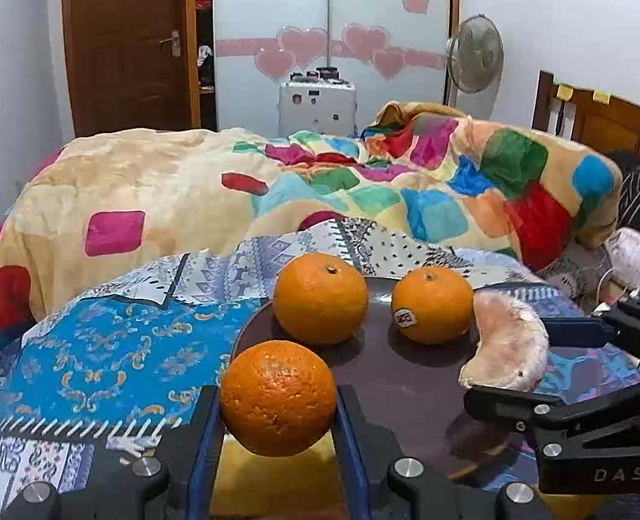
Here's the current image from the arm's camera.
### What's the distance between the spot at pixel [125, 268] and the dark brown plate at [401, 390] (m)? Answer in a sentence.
I'd say 0.388 m.

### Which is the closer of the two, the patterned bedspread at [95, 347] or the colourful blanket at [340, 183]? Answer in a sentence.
The patterned bedspread sits closer.

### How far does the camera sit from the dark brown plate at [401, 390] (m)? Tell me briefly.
0.228 m or so.

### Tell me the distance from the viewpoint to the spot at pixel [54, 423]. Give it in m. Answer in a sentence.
I'd estimate 0.183 m.

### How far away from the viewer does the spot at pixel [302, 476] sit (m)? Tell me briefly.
0.132 m.

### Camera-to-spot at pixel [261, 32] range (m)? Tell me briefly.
1.721 m or so.

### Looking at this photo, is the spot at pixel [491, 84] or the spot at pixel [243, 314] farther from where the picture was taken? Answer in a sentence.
The spot at pixel [491, 84] sits farther back.

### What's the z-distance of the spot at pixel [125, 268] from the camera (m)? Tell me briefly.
0.449 m from the camera.

